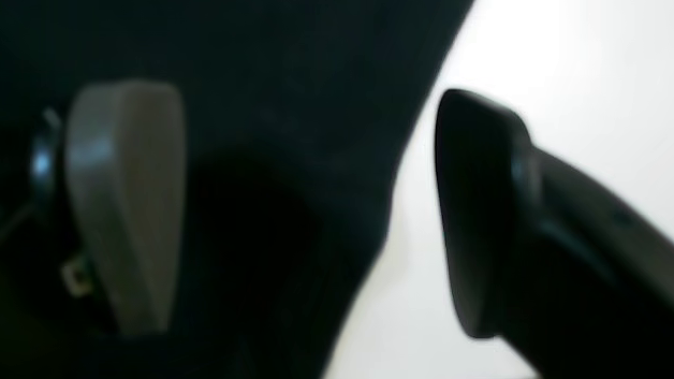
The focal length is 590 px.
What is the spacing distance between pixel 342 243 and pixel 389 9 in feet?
0.194

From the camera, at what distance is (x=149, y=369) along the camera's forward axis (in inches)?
5.40

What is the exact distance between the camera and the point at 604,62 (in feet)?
0.551

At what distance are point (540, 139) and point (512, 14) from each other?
0.113ft

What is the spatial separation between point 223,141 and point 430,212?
5.8cm

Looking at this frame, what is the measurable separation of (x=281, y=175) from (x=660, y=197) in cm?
11.6

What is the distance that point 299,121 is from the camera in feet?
0.464

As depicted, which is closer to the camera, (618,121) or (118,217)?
(118,217)

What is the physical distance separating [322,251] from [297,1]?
0.061 m

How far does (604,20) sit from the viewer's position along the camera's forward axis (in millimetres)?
167

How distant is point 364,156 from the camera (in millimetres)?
148

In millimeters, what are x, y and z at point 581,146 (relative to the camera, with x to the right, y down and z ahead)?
(68, -12, 169)

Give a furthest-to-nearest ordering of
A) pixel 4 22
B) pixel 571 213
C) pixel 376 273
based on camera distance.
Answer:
pixel 376 273 > pixel 4 22 > pixel 571 213

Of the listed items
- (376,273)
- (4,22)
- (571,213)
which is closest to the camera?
(571,213)

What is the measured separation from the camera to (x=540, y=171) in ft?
0.274

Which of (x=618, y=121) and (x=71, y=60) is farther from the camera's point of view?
(x=618, y=121)

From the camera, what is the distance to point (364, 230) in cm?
15.0

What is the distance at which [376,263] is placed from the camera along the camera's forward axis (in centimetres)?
15.3

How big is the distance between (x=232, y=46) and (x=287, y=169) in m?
0.031

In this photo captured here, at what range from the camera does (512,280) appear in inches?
3.32

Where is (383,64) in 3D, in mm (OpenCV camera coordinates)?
(11, -31, 146)

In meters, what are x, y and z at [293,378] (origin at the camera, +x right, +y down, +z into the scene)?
(-0.011, 0.047, 0.149)
